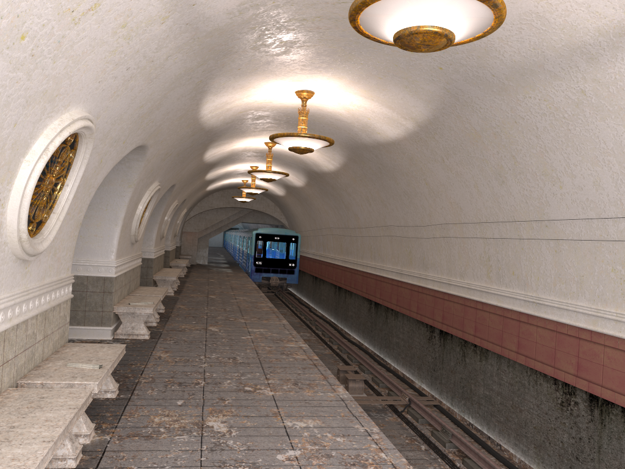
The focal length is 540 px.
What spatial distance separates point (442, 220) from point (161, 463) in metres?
6.62

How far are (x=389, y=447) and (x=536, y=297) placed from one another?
3.26 m

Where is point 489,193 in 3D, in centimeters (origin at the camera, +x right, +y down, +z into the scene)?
(248, -57, 758)

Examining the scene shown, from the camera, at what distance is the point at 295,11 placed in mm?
5164

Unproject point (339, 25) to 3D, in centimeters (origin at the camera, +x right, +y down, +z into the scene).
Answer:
(28, -217, 564)

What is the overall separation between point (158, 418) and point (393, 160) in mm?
6446

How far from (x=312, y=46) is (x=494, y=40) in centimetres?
210

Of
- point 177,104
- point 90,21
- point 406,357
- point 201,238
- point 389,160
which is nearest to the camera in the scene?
point 90,21

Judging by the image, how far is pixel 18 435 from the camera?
3190 mm

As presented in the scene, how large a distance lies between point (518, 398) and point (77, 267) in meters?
6.72

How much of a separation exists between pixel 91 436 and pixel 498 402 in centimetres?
571

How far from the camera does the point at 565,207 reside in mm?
6127

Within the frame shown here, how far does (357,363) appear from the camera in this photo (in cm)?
1240

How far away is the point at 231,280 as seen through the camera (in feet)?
66.4

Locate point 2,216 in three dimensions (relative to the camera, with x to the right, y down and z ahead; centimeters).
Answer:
(-206, -12, 360)

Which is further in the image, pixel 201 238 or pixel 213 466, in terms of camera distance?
pixel 201 238

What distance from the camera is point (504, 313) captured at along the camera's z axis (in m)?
7.67

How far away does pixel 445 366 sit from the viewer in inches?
380

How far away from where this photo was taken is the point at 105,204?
27.2 ft

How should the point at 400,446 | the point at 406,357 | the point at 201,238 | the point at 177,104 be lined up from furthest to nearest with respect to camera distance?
the point at 201,238 → the point at 406,357 → the point at 400,446 → the point at 177,104

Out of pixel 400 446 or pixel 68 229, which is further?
pixel 400 446

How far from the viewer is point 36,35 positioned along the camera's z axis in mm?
2854

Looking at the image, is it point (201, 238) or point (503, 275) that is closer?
point (503, 275)
